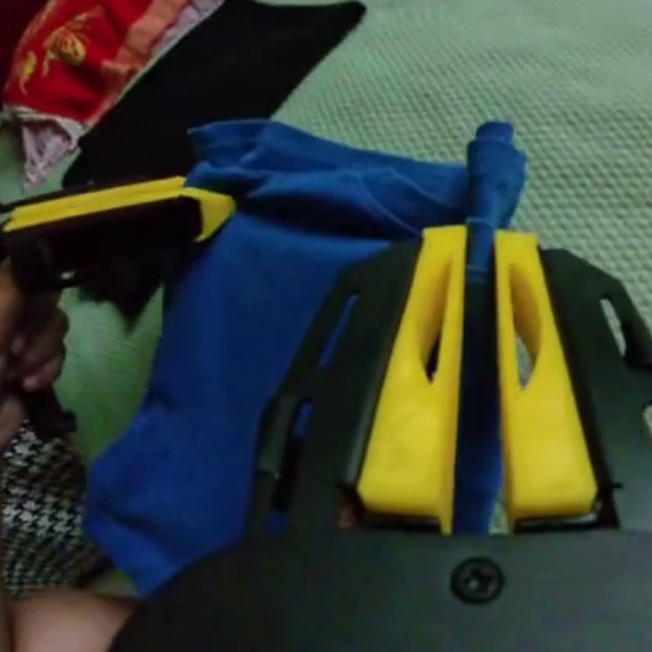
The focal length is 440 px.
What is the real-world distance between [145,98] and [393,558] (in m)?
0.536

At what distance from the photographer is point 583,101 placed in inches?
8.60

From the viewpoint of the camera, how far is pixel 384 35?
1.078 ft

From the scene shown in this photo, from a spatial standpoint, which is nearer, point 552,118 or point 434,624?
point 434,624

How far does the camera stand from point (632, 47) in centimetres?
21.0

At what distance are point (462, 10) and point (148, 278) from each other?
1.140ft

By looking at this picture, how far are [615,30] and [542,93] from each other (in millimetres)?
89

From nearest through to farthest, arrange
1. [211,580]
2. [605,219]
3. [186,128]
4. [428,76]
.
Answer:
[211,580] → [605,219] → [428,76] → [186,128]

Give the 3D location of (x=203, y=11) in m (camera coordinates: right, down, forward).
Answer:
(-0.222, -0.443, 0.565)

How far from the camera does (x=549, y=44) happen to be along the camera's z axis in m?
0.244

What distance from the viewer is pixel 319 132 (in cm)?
31.6

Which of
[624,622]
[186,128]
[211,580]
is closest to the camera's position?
[624,622]

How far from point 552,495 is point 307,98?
1.168 ft

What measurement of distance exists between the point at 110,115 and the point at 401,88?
37.4cm

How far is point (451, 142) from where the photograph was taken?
10.31 inches

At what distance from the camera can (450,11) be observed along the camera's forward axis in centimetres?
30.4

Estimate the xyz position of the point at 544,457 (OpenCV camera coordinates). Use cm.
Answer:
(3.3, 2.2, 6.3)

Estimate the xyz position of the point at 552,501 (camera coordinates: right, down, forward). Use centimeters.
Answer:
(3.2, 2.8, 5.9)

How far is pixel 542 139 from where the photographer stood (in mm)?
227

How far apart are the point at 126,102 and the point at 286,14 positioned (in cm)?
21.5

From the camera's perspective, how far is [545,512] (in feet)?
0.195

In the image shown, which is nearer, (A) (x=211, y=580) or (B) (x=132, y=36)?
(A) (x=211, y=580)

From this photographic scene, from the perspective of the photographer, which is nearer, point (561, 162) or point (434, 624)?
point (434, 624)
